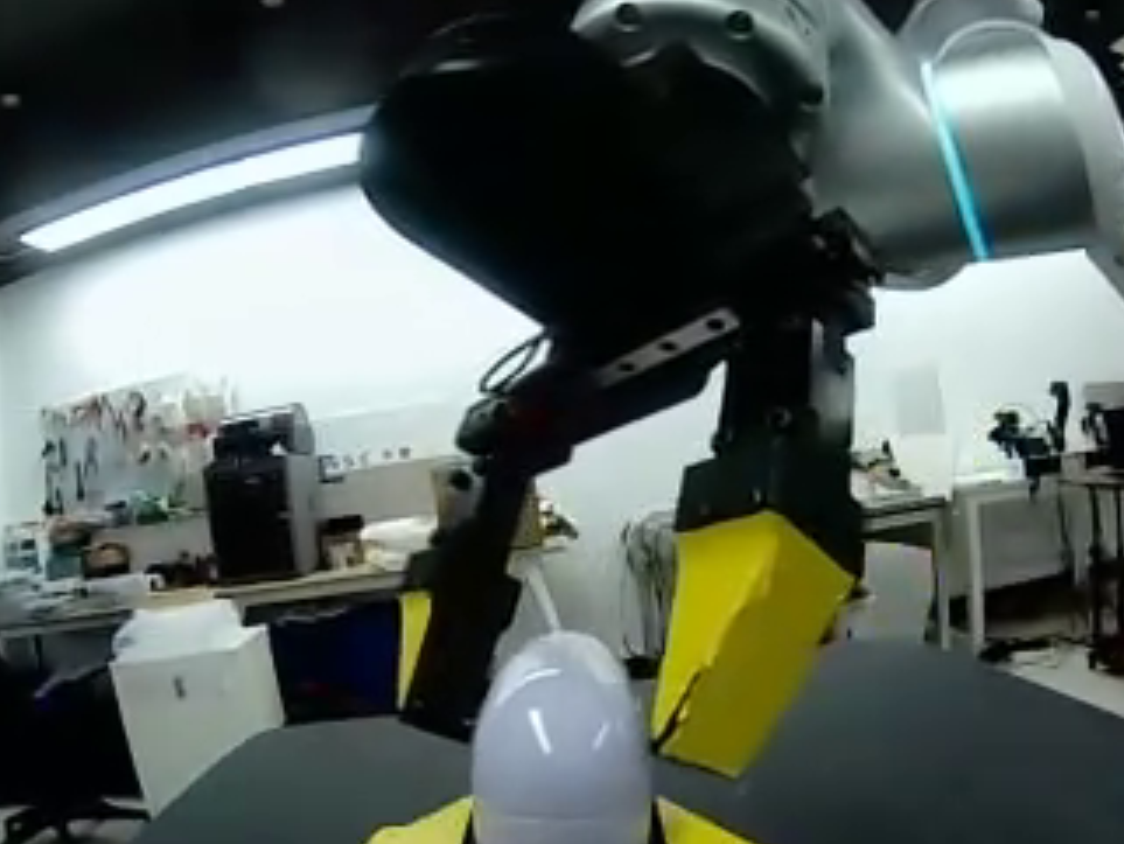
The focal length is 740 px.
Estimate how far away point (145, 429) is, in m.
3.010
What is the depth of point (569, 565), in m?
3.111
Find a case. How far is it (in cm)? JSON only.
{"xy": [562, 796], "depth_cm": 8.7}
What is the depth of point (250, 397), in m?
3.042
